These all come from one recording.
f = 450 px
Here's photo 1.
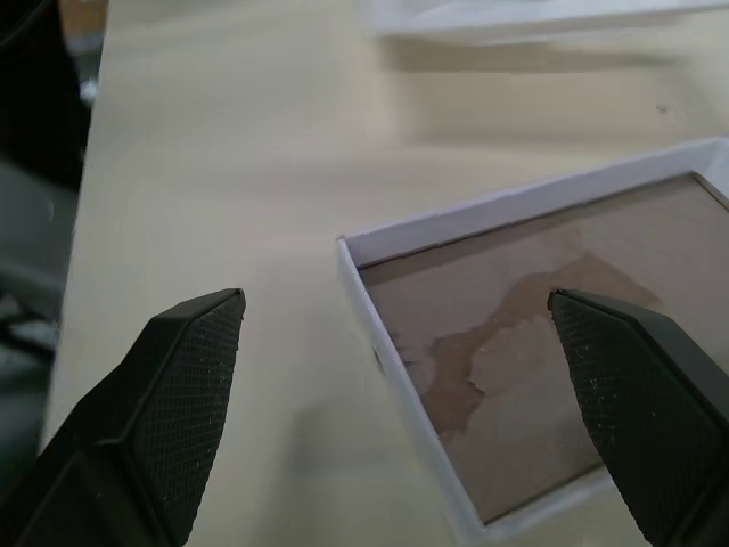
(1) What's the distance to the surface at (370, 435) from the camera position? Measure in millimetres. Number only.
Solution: 131
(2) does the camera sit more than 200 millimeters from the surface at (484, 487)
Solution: no
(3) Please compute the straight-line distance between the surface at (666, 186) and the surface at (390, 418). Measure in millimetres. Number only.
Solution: 169
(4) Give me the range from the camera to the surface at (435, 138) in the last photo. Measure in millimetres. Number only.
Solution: 214
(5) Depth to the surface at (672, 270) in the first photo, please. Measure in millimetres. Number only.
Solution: 176
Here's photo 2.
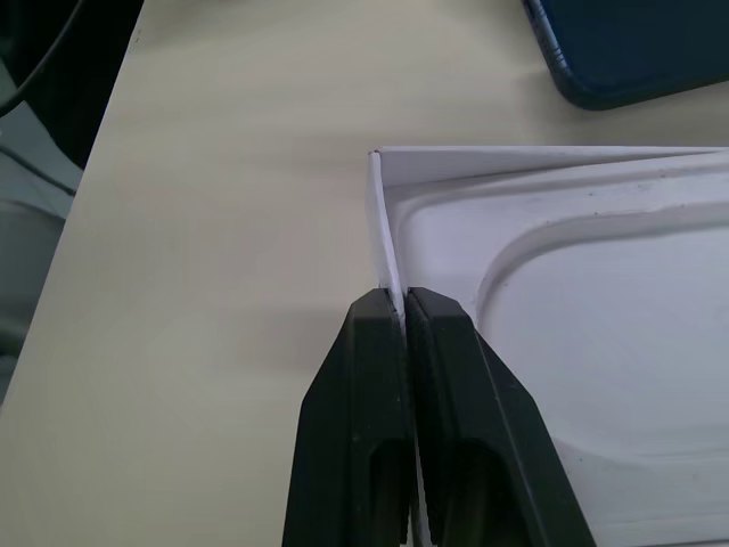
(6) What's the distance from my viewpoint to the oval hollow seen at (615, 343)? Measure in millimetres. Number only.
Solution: 102
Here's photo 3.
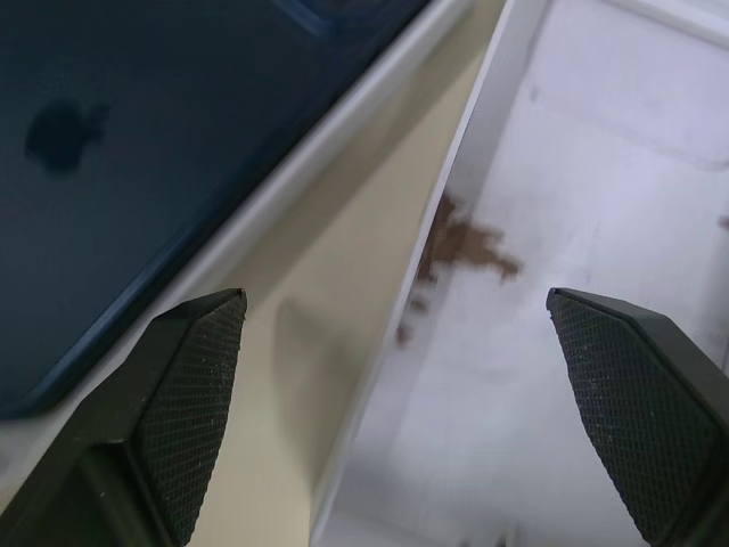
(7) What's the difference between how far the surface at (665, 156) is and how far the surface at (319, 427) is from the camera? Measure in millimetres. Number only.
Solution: 20
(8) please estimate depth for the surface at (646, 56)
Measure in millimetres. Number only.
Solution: 153
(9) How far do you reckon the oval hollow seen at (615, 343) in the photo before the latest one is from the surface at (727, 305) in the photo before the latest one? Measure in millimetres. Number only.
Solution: 32
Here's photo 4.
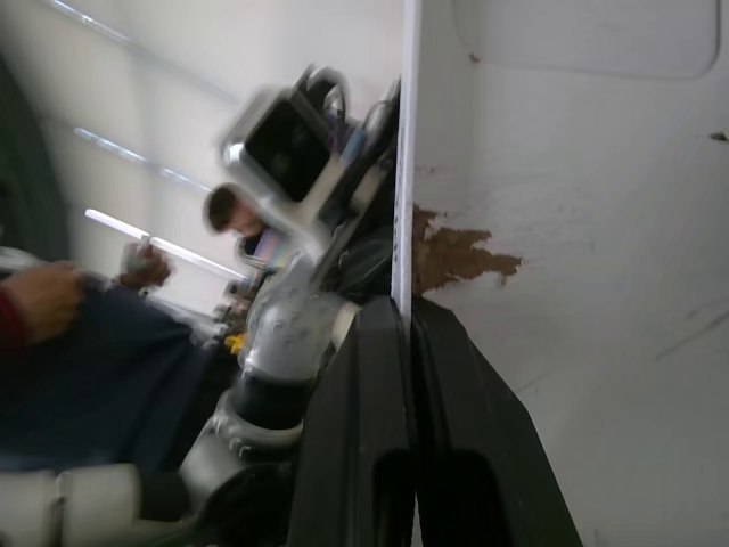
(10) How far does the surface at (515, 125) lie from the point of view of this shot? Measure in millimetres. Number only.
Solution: 121
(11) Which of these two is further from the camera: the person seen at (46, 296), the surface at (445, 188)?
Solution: person seen at (46, 296)
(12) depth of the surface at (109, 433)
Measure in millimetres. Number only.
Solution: 886
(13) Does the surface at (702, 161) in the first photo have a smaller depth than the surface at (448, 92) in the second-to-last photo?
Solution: no
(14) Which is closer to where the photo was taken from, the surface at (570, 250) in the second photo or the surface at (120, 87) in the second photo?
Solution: surface at (570, 250) in the second photo
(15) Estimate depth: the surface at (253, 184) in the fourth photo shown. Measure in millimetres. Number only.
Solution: 199
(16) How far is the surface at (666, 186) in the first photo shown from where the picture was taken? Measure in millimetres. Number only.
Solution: 202
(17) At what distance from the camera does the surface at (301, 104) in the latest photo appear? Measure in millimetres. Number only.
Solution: 206
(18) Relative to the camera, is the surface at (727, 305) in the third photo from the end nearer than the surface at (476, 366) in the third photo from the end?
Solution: no
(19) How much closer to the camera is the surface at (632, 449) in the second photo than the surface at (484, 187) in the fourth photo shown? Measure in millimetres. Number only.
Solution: 25
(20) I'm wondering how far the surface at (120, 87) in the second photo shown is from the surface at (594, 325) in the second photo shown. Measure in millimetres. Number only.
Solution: 210
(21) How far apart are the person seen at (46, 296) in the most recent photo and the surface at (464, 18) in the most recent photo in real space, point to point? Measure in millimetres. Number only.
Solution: 988
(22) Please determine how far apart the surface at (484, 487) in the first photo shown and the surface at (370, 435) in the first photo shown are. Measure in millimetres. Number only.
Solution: 34
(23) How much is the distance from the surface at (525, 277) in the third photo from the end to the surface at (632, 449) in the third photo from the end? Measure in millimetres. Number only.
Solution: 43
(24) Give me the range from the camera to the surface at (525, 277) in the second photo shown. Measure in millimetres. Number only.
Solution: 111
